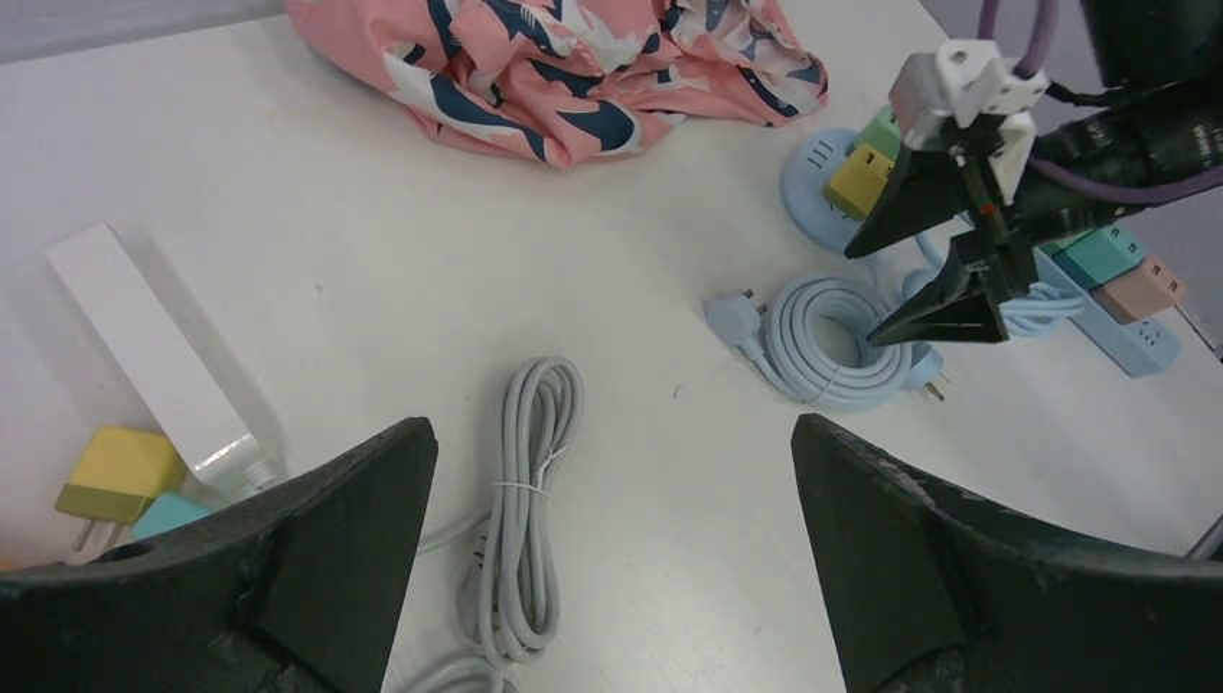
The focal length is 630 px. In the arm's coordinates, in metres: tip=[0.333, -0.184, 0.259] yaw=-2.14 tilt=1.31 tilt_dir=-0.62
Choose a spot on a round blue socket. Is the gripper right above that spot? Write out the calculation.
Round blue socket: at (829, 227)
Where the gripper would land: (530, 543)
Gap right in the image ≈ 0.223 m
Gap up in the image ≈ 0.247 m
Image right, in the arm's axes = (cos(yaw), sin(yaw)) = (cos(-2.14), sin(-2.14)) = (-0.539, -0.842)
Image up, in the arm's axes = (-sin(yaw), cos(yaw)) = (0.842, -0.539)
Move = gap right × image right + gap up × image up = 0.223 × (-0.539, -0.842) + 0.247 × (0.842, -0.539) = (0.088, -0.321) m
Goal = tip + move = (0.333, -0.184) + (0.088, -0.321) = (0.421, -0.505) m
Length of the move = √(0.088² + (-0.321)²) = 0.333 m
Lined up (within 0.02 m)? 0.333 ≥ 0.02, so no
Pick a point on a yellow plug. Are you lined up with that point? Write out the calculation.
Yellow plug: at (860, 179)
Where the gripper would land: (530, 543)
Gap right in the image ≈ 0.226 m
Gap up in the image ≈ 0.262 m
Image right, in the arm's axes = (cos(yaw), sin(yaw)) = (cos(-2.14), sin(-2.14)) = (-0.539, -0.842)
Image up, in the arm's axes = (-sin(yaw), cos(yaw)) = (0.842, -0.539)
Move = gap right × image right + gap up × image up = 0.226 × (-0.539, -0.842) + 0.262 × (0.842, -0.539) = (0.099, -0.332) m
Goal = tip + move = (0.333, -0.184) + (0.099, -0.332) = (0.432, -0.516) m
Length of the move = √(0.099² + (-0.332)²) = 0.346 m
Lined up (within 0.02 m)? 0.346 ≥ 0.02, so no
